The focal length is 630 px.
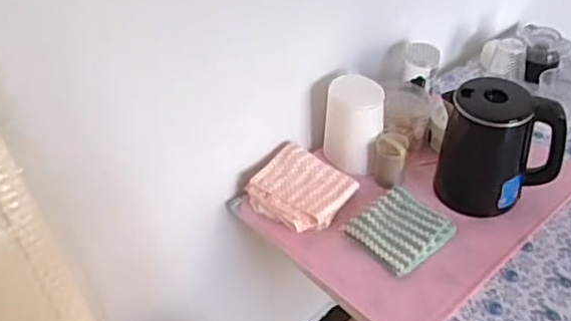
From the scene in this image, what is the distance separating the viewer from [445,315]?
0.791 meters

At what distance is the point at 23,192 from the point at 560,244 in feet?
2.321

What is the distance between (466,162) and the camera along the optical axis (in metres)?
0.906

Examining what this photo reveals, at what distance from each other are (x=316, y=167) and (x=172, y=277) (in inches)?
15.69

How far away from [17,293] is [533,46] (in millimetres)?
986

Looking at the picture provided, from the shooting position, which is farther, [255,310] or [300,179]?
[255,310]

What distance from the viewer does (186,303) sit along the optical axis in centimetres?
116.5

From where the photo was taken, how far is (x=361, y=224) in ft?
2.932

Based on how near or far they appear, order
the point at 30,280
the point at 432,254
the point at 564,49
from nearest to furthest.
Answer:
the point at 30,280 → the point at 432,254 → the point at 564,49

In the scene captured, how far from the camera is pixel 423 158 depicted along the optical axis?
102.4 cm

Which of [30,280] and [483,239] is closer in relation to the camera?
[30,280]

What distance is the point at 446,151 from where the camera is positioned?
92.1 centimetres

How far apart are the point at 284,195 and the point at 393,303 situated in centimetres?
22.5

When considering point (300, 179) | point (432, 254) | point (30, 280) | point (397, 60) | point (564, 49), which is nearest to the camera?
point (30, 280)

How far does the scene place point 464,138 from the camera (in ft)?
2.909

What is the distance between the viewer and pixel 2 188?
24.39 inches

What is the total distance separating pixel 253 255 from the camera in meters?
1.330

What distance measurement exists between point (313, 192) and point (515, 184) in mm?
302

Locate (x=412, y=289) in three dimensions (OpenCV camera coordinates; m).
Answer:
(0.171, 0.173, 0.829)

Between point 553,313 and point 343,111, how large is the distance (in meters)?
0.415

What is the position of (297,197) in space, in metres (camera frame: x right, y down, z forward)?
(0.019, 0.053, 0.916)

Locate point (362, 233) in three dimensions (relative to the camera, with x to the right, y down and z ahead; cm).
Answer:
(11.0, 10.3, 88.3)

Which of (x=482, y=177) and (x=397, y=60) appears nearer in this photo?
(x=482, y=177)
